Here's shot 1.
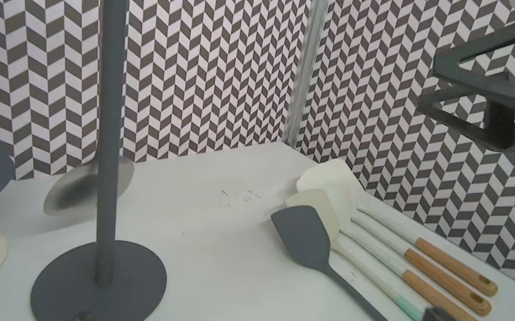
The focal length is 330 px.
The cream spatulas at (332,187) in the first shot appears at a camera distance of 63 centimeters.
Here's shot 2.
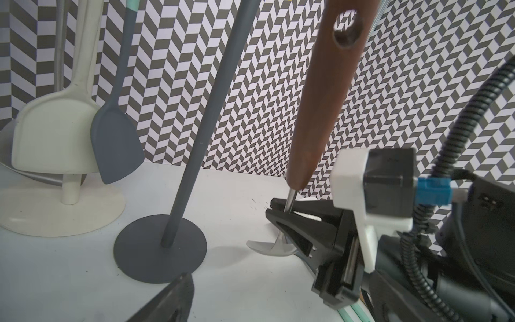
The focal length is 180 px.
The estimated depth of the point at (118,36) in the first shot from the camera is 27 centimeters.
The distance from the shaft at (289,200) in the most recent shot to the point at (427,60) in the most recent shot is 76 centimeters.
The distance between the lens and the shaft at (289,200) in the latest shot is 19 centimeters.
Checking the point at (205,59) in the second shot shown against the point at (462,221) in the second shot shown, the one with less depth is the point at (462,221) in the second shot shown.
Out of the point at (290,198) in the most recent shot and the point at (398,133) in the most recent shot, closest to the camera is the point at (290,198) in the most recent shot.
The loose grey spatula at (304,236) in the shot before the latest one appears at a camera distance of 50 centimeters.
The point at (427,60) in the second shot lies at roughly 61 centimeters from the camera.
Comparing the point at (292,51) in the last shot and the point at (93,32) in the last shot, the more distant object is the point at (292,51) in the last shot.
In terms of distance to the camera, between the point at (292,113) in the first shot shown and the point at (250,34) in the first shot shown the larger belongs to the point at (292,113) in the first shot shown.
